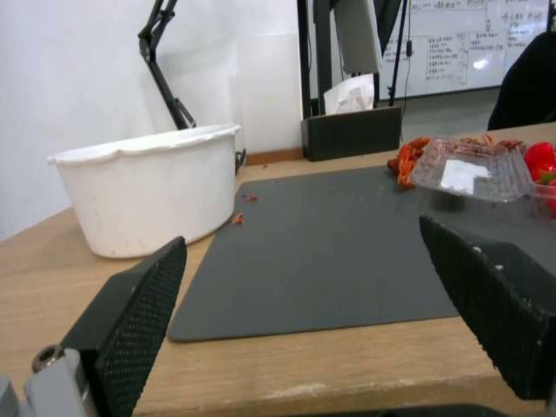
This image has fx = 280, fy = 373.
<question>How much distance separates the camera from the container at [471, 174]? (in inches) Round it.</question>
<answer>14 in</answer>
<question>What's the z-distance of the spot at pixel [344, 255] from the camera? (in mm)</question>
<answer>276 mm</answer>
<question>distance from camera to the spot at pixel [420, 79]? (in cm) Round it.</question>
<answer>250 cm</answer>
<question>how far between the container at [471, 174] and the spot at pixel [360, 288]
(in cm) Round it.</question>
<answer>24 cm</answer>
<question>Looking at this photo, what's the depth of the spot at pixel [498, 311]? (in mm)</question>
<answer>77 mm</answer>
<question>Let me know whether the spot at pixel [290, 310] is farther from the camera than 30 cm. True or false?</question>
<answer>false</answer>
